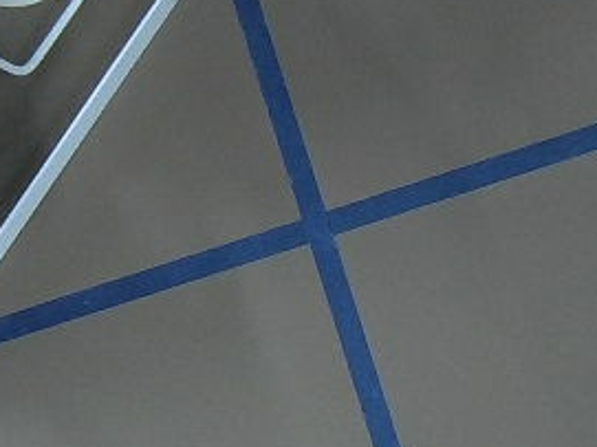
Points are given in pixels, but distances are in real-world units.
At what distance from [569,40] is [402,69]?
6.5 centimetres

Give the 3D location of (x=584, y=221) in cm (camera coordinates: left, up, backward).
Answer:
(-10.9, 0.1, -38.6)

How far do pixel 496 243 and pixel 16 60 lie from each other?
0.20 metres

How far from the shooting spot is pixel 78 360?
400 millimetres

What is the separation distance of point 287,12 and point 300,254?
0.09 m

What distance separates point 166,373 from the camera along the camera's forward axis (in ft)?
1.30

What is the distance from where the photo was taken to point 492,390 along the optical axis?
38.1 centimetres

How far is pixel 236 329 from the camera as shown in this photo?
0.40m

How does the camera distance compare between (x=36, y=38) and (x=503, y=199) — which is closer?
(x=503, y=199)

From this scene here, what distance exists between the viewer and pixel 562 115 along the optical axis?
393 mm

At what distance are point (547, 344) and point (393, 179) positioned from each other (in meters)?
0.09

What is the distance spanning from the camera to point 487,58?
399 mm

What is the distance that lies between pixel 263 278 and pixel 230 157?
4.9 cm

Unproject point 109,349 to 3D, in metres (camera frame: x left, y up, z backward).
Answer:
(0.073, -0.049, -0.399)

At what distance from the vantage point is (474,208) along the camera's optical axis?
0.39 meters

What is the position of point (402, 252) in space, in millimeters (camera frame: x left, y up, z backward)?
(-40, -11, -392)

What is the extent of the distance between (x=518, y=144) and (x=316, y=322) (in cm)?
10.3

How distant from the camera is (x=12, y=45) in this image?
41.8 cm

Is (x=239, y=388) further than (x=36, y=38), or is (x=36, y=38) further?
(x=36, y=38)

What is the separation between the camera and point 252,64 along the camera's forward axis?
409 mm
